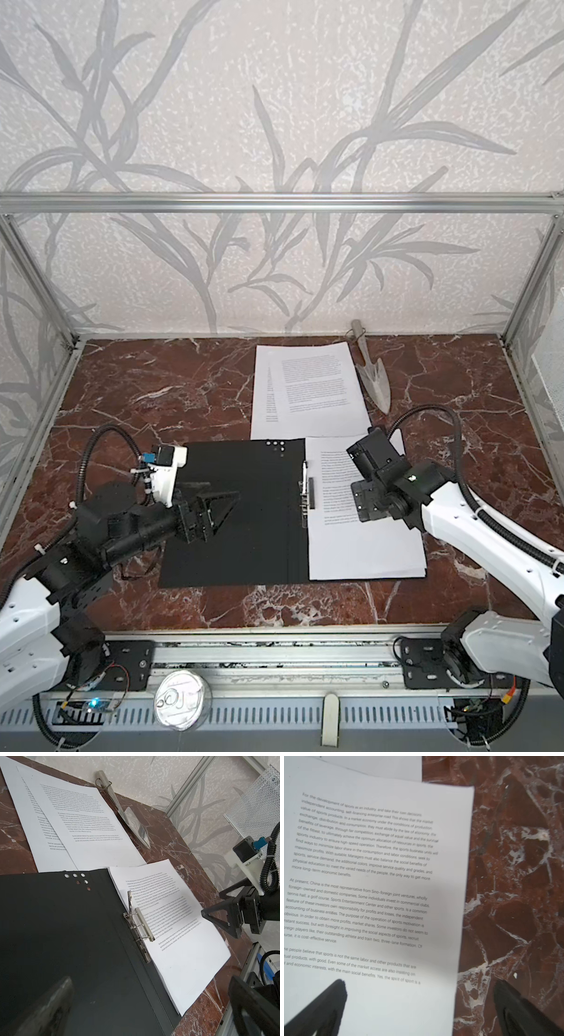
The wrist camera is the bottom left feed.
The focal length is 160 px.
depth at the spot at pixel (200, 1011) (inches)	12
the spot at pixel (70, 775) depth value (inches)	19
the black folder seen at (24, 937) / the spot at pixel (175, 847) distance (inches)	23
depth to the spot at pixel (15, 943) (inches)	8
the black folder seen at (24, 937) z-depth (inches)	8
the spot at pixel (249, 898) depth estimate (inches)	10
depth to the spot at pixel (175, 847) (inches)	26
